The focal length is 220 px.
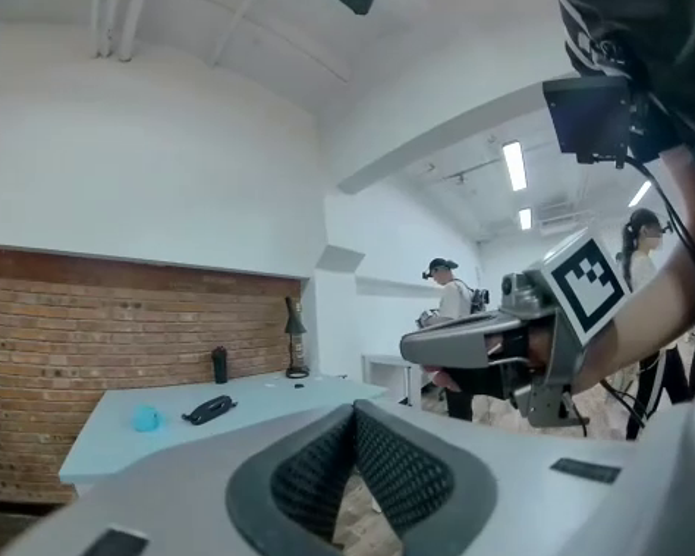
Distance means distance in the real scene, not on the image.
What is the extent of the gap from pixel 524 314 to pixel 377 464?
0.453ft

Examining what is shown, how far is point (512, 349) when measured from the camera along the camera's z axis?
0.137 m

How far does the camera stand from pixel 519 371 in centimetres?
13.7

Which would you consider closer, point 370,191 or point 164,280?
point 164,280

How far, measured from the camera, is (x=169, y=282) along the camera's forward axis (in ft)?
3.453

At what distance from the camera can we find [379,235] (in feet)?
7.551

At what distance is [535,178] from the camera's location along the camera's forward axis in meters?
2.792

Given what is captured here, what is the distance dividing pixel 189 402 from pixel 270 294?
88.9 centimetres

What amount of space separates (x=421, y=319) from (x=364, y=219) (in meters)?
1.540

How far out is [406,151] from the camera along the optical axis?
4.533 ft

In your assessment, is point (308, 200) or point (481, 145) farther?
point (481, 145)

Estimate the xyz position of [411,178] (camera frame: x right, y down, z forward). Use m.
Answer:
(0.929, -1.478, 3.074)

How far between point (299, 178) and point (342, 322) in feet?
3.806

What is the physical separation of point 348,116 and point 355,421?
2.153 m

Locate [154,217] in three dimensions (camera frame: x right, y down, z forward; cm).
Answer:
(-98.7, -32.1, 92.5)

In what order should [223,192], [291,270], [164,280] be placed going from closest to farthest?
[164,280], [223,192], [291,270]

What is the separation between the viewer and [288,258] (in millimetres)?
1487

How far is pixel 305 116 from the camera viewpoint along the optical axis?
1.786 meters

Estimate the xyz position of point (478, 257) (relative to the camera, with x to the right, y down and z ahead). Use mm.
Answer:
(3417, -569, 5297)

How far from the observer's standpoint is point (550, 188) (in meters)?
2.971

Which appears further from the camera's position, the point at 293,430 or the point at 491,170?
the point at 491,170

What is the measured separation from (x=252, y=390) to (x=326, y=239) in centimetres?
102.9

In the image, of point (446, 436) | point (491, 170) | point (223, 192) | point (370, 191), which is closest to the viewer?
point (446, 436)
